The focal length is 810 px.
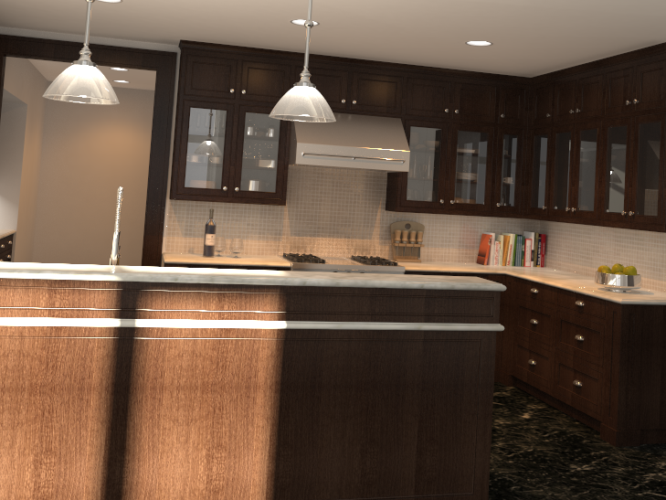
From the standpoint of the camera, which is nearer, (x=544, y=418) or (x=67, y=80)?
(x=67, y=80)

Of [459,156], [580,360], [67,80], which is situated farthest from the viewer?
[459,156]

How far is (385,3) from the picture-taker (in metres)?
4.56

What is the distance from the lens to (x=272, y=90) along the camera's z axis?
21.2 ft

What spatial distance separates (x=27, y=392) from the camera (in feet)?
11.0

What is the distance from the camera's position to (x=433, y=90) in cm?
678

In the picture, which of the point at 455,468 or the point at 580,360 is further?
the point at 580,360

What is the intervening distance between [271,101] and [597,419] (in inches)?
133

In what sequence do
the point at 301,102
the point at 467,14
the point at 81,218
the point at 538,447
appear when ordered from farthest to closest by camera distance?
the point at 81,218 → the point at 538,447 → the point at 467,14 → the point at 301,102

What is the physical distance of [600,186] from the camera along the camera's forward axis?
19.3ft

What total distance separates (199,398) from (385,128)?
11.9 feet

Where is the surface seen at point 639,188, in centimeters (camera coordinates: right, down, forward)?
(210, -41, 541)

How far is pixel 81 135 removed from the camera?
9.80 meters

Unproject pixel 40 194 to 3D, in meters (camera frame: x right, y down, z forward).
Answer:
(-3.46, -0.67, 9.76)

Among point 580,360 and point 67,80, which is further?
point 580,360

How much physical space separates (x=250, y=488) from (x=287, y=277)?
891mm

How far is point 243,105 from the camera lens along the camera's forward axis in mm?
6413

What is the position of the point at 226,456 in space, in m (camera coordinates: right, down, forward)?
(-0.44, 0.85, 3.55)

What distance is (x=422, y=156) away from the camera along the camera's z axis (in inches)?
268

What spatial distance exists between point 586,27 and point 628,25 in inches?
10.3

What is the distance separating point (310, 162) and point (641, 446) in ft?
10.0

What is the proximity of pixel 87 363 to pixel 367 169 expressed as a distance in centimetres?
395

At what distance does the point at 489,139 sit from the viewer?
6920 millimetres
